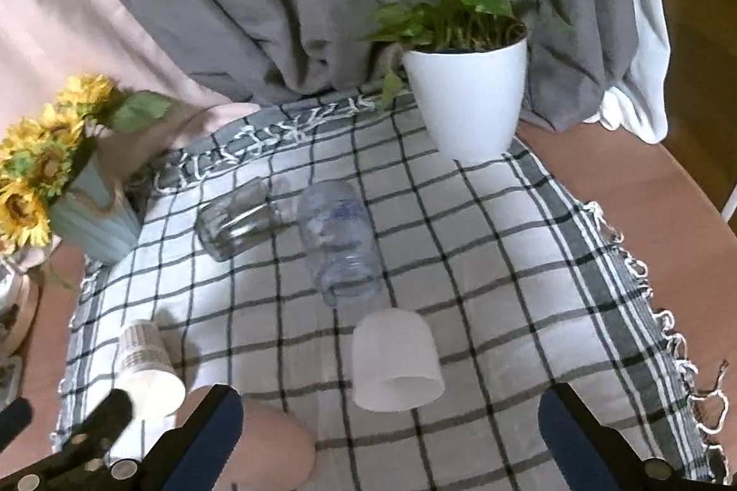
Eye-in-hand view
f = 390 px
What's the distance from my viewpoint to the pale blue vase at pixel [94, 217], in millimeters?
roughly 416 millimeters

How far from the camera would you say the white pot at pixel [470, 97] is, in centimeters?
roughly 36.2 centimeters

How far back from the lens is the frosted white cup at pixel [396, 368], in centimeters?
roughly 26.3 centimeters

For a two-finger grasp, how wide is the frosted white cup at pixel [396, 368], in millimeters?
roughly 62 millimeters

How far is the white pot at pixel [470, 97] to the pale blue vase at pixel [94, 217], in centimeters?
roughly 50.1 centimeters

